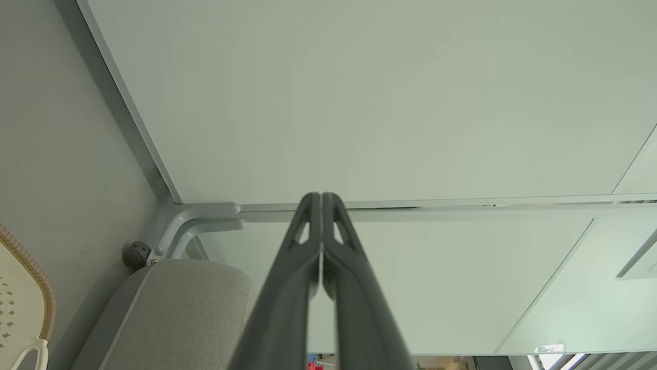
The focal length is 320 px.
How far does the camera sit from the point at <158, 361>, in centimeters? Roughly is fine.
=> 51 centimeters.
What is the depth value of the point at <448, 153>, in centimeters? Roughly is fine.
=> 76 centimeters.
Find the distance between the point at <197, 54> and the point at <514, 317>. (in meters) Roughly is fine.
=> 1.42 meters.
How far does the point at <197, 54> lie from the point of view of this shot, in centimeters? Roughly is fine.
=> 60 centimeters.
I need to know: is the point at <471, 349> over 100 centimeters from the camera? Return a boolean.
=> True
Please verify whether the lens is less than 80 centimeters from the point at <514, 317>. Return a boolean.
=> False
